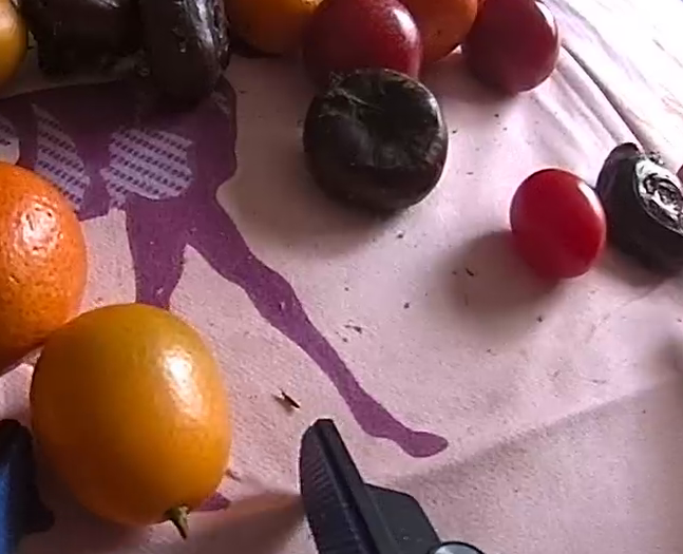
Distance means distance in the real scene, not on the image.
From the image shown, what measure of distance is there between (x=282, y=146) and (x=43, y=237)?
97mm

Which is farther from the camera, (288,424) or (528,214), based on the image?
(528,214)

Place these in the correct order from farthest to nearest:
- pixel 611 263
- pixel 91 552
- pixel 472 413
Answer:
1. pixel 611 263
2. pixel 472 413
3. pixel 91 552

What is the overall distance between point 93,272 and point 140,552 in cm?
6.8

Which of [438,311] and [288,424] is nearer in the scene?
[288,424]

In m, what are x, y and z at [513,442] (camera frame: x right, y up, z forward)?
(0.042, -0.038, 0.146)

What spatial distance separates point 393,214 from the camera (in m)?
0.183

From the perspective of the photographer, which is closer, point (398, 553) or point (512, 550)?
point (398, 553)

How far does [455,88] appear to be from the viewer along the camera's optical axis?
9.36 inches

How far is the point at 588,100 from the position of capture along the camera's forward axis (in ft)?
0.865

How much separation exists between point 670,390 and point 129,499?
0.154 metres

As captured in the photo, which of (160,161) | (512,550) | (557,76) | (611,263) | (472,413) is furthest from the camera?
(557,76)

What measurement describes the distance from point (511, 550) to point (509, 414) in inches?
1.33

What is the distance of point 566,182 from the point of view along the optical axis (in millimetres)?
180

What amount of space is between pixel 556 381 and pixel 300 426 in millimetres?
71

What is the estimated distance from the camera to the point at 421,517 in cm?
9.1

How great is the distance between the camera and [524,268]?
0.615ft

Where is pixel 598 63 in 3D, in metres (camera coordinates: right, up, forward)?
(0.131, 0.100, 0.290)

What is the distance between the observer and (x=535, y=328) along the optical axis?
0.173 m

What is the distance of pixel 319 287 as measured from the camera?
161mm

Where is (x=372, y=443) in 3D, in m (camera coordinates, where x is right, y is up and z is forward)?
(0.008, -0.036, 0.138)

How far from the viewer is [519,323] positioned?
0.570ft
